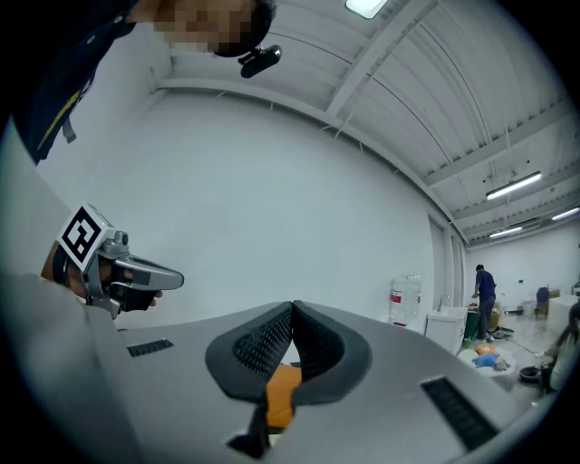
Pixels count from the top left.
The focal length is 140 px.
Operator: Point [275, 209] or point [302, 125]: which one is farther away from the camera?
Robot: In terms of distance to the camera, between point [275, 209] and point [302, 125] the larger belongs to point [302, 125].
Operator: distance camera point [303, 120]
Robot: Measured from the camera, point [303, 120] is 1362 millimeters away.
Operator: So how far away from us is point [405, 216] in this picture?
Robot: Point [405, 216] appears at a camera distance of 1577 millimeters.
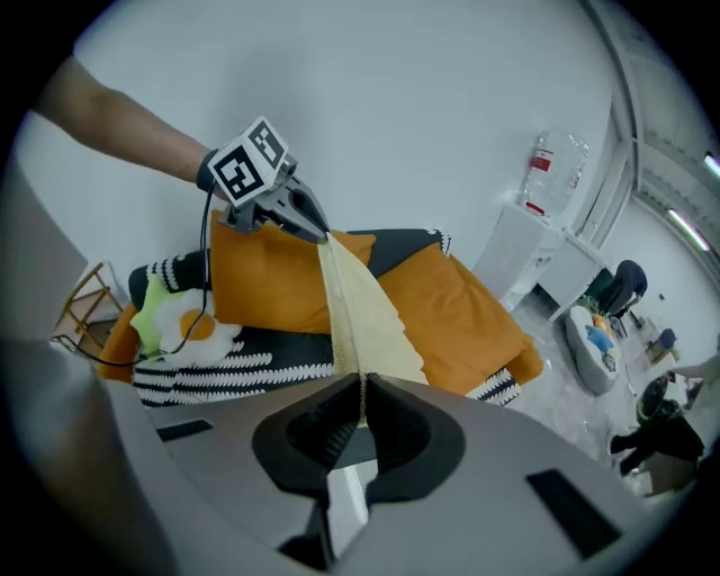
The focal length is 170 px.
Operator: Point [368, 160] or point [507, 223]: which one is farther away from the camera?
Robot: In terms of distance to the camera, between point [368, 160] and point [507, 223] the larger belongs to point [507, 223].
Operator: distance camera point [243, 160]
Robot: Measured from the camera, point [243, 160] is 149 millimeters away.
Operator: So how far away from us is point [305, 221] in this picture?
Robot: Point [305, 221] appears at a camera distance of 261 millimeters.
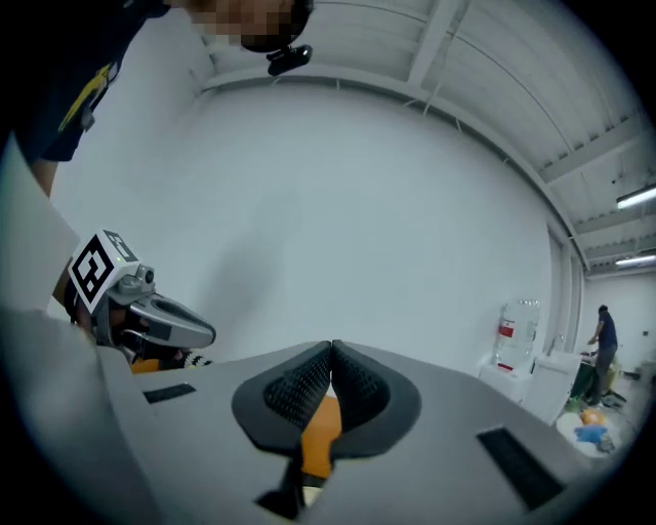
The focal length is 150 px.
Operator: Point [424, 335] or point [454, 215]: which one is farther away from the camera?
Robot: In terms of distance to the camera, between point [424, 335] and point [454, 215] the larger belongs to point [454, 215].
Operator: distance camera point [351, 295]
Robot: Measured from the camera, point [351, 295] is 745 millimeters away.
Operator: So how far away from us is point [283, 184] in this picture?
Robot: Point [283, 184] appears at a camera distance of 819 millimeters.
